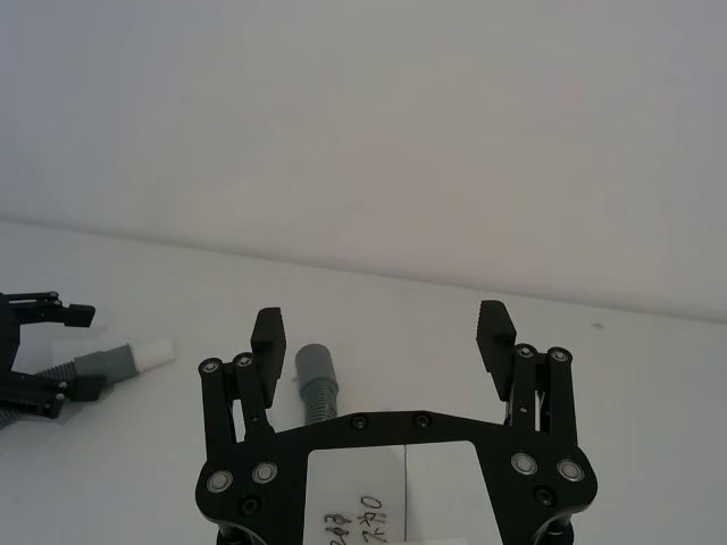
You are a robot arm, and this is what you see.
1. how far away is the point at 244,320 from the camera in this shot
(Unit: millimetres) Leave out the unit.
412
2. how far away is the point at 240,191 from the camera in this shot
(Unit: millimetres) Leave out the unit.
485
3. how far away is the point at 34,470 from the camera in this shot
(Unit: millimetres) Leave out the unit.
281
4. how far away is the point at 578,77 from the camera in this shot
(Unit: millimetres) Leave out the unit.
351
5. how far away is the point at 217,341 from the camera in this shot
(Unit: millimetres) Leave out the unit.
387
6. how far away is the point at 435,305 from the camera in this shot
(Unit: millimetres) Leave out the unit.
443
